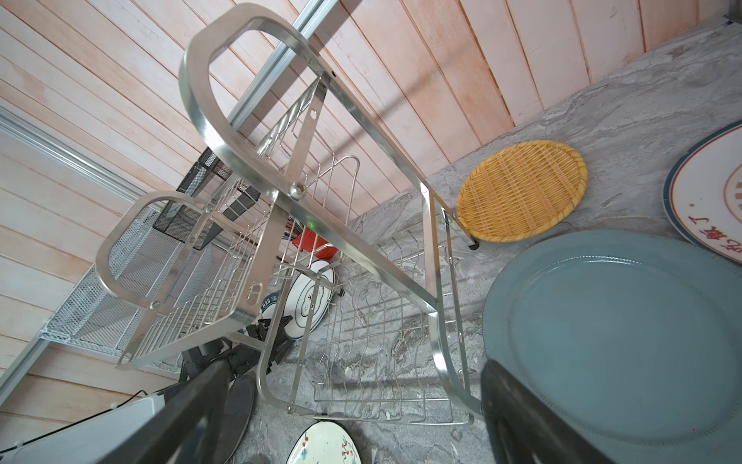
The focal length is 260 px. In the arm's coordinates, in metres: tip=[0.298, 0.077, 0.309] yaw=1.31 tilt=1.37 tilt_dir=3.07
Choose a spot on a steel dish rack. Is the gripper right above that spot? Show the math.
Steel dish rack: at (380, 363)
Where the gripper would land: below the image
Error right in the image ≈ -0.209 m
Error up in the image ≈ 0.144 m
Image right, in the arm's axes = (cos(yaw), sin(yaw)) = (cos(1.31), sin(1.31)) = (0.258, 0.966)
Image up, in the arm's axes = (-sin(yaw), cos(yaw)) = (-0.966, 0.258)
Move = error right · image right + error up · image up = -0.209 · (0.258, 0.966) + 0.144 · (-0.966, 0.258) = (-0.193, -0.165) m
Goal = tip + move = (0.298, 0.077) + (-0.193, -0.165) = (0.105, -0.088) m
Length of the move = √((-0.193)² + (-0.165)²) = 0.254 m
Lined up (within 0.02 m)? 0.254 ≥ 0.02, so no
